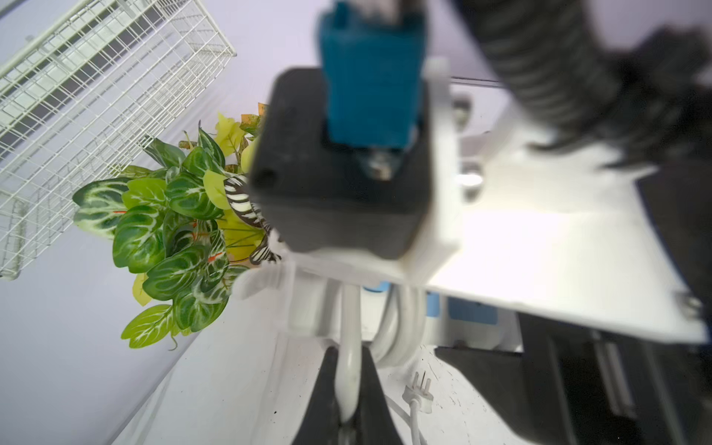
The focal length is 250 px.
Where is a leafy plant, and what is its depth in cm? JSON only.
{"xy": [181, 209], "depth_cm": 22.4}
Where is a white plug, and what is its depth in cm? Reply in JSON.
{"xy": [416, 393], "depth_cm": 31.1}
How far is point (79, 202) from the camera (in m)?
0.197
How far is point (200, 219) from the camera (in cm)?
23.8
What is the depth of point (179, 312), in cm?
23.8
